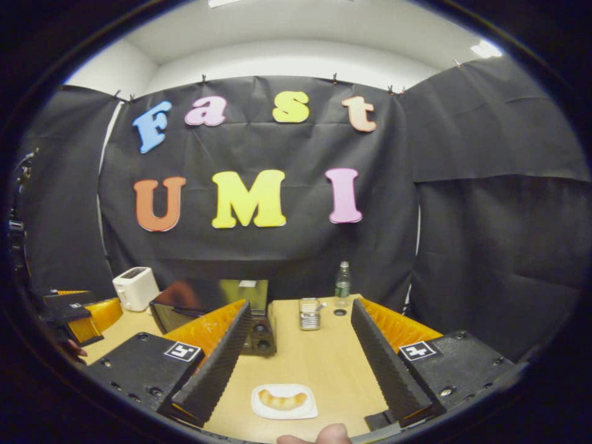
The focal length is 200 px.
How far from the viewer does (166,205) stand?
824mm

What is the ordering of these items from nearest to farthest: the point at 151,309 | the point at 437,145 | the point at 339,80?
1. the point at 151,309
2. the point at 437,145
3. the point at 339,80

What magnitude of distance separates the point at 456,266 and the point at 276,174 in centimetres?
102.6

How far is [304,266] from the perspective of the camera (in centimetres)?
94.3

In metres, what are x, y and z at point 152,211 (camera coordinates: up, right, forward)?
(0.061, -0.708, 0.798)

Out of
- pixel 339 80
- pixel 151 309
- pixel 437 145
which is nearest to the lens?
pixel 151 309

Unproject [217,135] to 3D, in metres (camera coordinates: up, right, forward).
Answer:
(0.509, -0.404, 0.887)

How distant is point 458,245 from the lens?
2.323ft

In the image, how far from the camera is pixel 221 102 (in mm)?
885

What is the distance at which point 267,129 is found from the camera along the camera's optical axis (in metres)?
0.940

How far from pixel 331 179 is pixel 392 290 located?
81.2 centimetres

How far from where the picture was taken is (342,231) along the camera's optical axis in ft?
3.221

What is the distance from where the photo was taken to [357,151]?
3.310ft

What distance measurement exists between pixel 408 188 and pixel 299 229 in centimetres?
70.2

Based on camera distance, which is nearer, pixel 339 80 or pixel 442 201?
pixel 442 201

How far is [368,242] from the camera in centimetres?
101.1

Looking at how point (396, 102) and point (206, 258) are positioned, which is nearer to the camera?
point (206, 258)

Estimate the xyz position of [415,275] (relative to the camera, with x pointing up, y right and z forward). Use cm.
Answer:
(-36.1, 72.0, 100.5)

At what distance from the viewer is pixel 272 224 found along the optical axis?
0.940 metres

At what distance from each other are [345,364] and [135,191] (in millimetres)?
1174

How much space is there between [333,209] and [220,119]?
0.816m

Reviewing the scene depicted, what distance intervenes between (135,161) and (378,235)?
137.7cm

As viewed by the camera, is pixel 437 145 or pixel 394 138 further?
pixel 394 138
